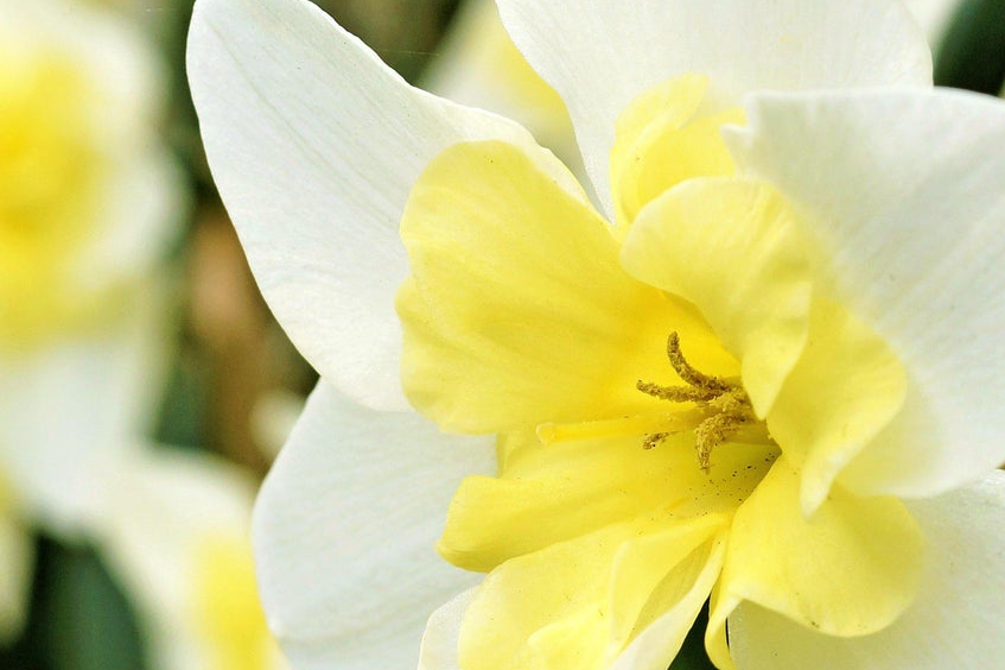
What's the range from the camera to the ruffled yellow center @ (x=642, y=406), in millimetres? Around 210 millimetres.
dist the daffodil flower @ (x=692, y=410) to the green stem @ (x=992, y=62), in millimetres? About 52 millimetres.
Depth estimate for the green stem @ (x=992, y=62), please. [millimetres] It's 240 millimetres away.
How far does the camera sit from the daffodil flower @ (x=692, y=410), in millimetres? 208 millimetres or so.
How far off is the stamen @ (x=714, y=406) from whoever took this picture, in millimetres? Somewhere near 205 millimetres.
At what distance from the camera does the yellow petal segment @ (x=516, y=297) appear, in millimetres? That's 200 millimetres.
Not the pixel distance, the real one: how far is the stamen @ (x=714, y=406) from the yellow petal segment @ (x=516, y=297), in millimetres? About 17 millimetres, straight-line.
